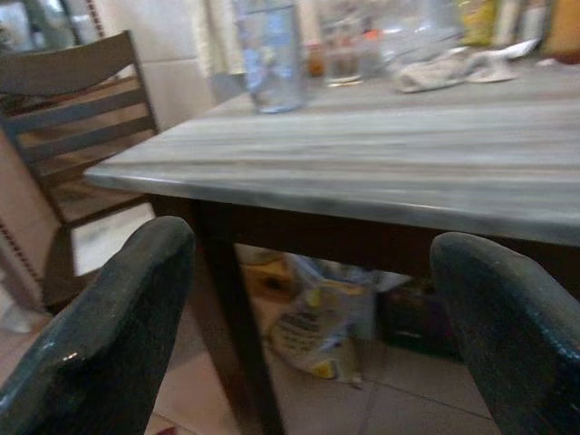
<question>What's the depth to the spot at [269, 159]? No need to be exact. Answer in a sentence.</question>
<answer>The spot at [269, 159] appears at a camera distance of 0.34 m.</answer>
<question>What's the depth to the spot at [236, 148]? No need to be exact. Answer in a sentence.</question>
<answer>The spot at [236, 148] appears at a camera distance of 0.39 m.</answer>
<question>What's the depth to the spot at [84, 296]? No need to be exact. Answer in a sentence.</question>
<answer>The spot at [84, 296] appears at a camera distance of 0.06 m.</answer>
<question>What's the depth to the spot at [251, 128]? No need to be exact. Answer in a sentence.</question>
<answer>The spot at [251, 128] appears at a camera distance of 0.45 m.</answer>
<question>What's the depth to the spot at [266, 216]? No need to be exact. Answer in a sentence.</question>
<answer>The spot at [266, 216] appears at a camera distance of 0.32 m.</answer>
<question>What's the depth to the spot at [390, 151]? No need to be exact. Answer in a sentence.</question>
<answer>The spot at [390, 151] appears at a camera distance of 0.32 m.</answer>
